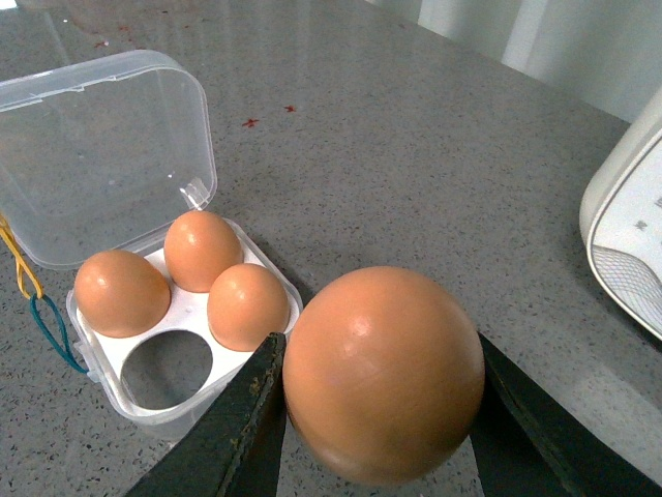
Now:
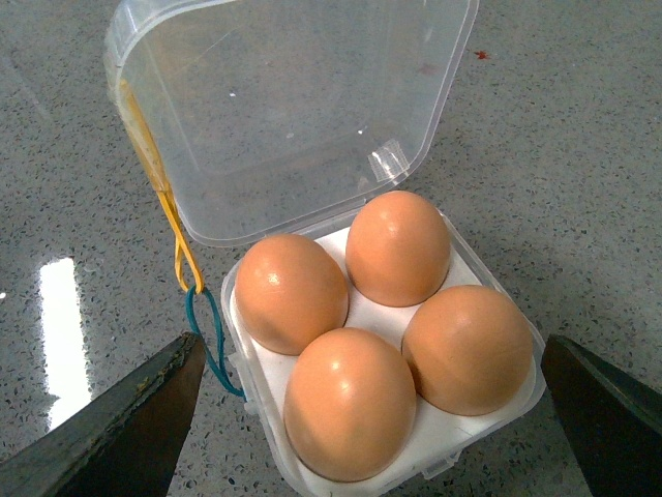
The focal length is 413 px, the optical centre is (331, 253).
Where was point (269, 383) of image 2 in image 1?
[109, 358]
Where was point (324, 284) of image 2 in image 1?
[142, 281]
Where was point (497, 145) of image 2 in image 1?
[298, 174]
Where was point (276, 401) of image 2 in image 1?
[115, 369]
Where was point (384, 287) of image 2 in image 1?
[191, 279]
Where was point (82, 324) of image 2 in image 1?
out of view
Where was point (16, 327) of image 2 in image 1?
out of view
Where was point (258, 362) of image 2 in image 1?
[99, 346]
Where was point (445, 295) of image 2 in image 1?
[224, 274]
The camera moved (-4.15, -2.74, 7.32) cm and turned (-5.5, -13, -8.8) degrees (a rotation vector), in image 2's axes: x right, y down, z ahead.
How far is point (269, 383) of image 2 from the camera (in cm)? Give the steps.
Same point in image 1: (109, 358)
Lens distortion: small
With the camera's turn undone = (109, 358) rotated by (5.5, 13, 8.8) degrees = (212, 285)
Disparity in y = 285 - 383 = -98 px
Pixels from centre = 285 - 253 = 32 px
Depth = (focal length · move down - pixels from centre · move ahead) / disparity = (413 · (-2.74) - 32 · 7.32) / (-98) = (-1131.62 - 234.24) / (-98) = -1365.86 / (-98) = 13.9 cm
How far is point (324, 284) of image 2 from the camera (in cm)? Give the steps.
Same point in image 1: (142, 281)
Lens distortion: small
With the camera's turn undone = (142, 281) rotated by (5.5, 13, 8.8) degrees = (247, 220)
Disparity in x = 247 - 324 = -77 px
Pixels from centre = 247 - 331 = -84 px
Depth = (focal length · move right - pixels from centre · move ahead) / disparity = (413 · (-4.15) - (-84) · 7.32) / (-77) = (-1713.95 - (-614.88)) / (-77) = -1099.07 / (-77) = 14.3 cm
